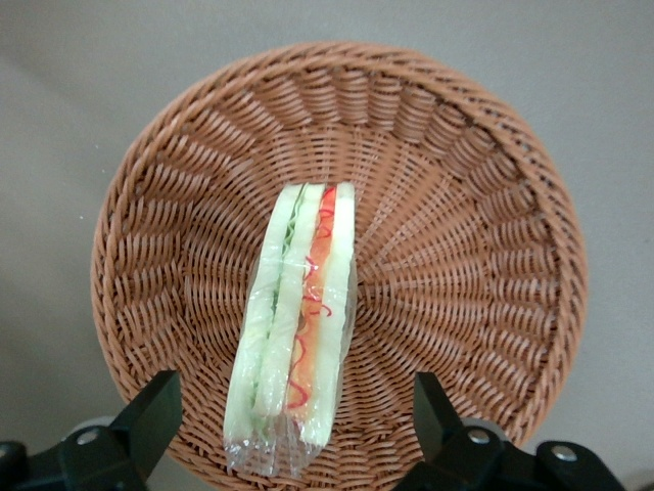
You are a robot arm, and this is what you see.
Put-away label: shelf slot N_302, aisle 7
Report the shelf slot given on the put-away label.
N_302

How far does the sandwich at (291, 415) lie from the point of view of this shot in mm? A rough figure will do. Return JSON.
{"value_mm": 171}

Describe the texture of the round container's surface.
It has a woven, wicker-like texture with strands radiating out from the middle.

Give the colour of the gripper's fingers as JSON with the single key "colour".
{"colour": "black"}

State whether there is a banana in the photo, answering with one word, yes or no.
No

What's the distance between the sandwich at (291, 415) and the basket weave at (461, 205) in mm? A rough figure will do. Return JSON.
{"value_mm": 175}

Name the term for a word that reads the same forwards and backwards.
A palindrome

